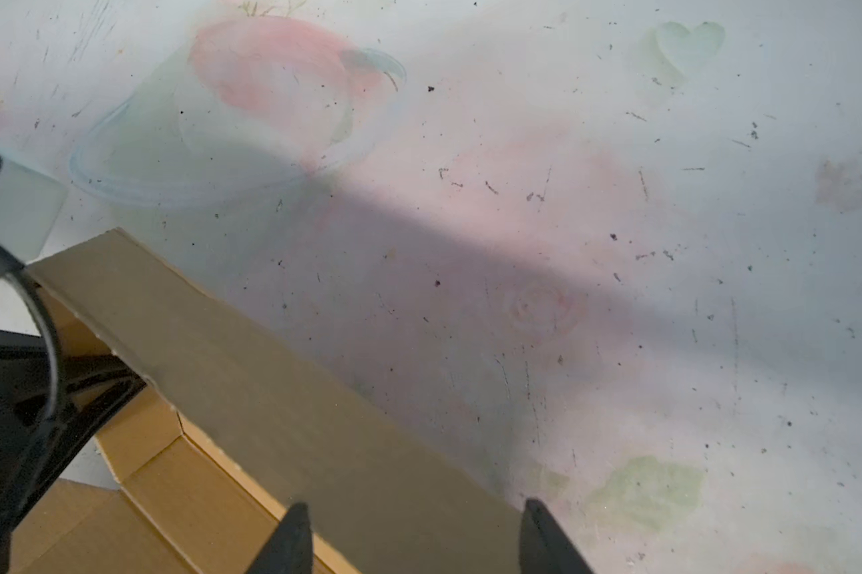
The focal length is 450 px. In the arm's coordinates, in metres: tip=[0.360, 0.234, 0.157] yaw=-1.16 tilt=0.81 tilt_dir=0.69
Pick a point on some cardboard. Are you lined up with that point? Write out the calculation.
Cardboard: pixel (137, 556)
Where the gripper would land if it went straight down: (484, 461)
Error right in the picture ≈ -0.176 m
Error up in the picture ≈ -0.042 m
Picture right, in the arm's axes = (cos(yaw), sin(yaw)) = (cos(-1.16), sin(-1.16)) = (0.399, -0.917)
Picture up, in the arm's axes = (-sin(yaw), cos(yaw)) = (0.917, 0.399)
Move = error right × picture right + error up × picture up = -0.176 × (0.399, -0.917) + (-0.042) × (0.917, 0.399) = (-0.109, 0.145) m
New position = tip + move = (0.360, 0.234) + (-0.109, 0.145) = (0.251, 0.379) m
Distance to move = √((-0.109)² + 0.145²) = 0.181 m
Lined up (within 0.02 m)? 0.181 ≥ 0.02, so no
